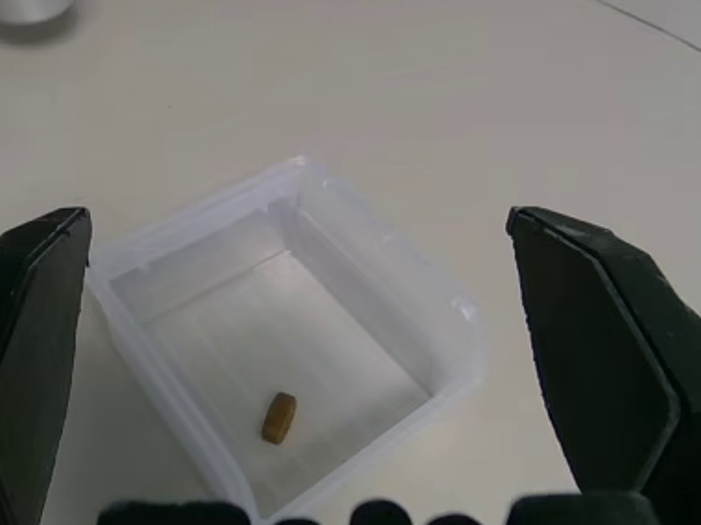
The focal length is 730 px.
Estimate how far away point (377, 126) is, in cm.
37.5
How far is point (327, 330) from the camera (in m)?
0.28
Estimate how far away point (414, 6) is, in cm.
46.8
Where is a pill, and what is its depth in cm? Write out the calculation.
Pixel: (279, 417)
Endpoints: (269, 440), (289, 394)
Span in pixels = sqrt((289 - 269)^2 + (440 - 394)^2) = 50 px
Real span: about 1.7 cm
Depth = focal length * real span / span in pixels = 730 * 1.7 / 50 = 24.8 cm
